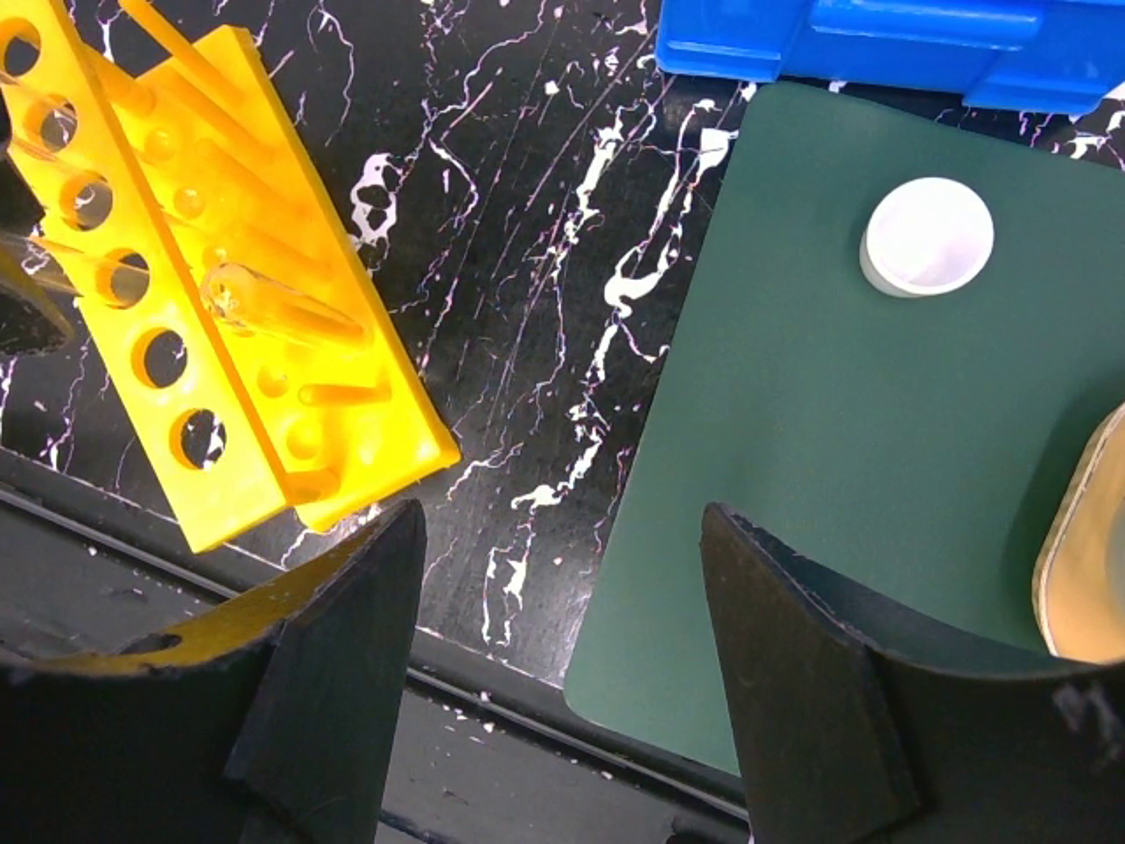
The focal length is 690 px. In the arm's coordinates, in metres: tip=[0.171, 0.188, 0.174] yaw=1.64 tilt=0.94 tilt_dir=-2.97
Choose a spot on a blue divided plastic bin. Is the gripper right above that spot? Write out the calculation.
Blue divided plastic bin: at (1009, 53)
Where the gripper would land: (616, 496)
Error right in the picture ≈ 0.154 m
Error up in the picture ≈ 0.167 m
Picture right, in the arm's axes = (cos(yaw), sin(yaw)) = (cos(1.64), sin(1.64)) = (-0.069, 0.998)
Picture up, in the arm's axes = (-sin(yaw), cos(yaw)) = (-0.998, -0.069)
Move = error right × picture right + error up × picture up = 0.154 × (-0.069, 0.998) + 0.167 × (-0.998, -0.069) = (-0.177, 0.142) m
Target = tip + move = (0.171, 0.188) + (-0.177, 0.142) = (-0.006, 0.330) m
Length of the move = √((-0.177)² + 0.142²) = 0.227 m
Lined up (within 0.02 m)? 0.227 ≥ 0.02, so no
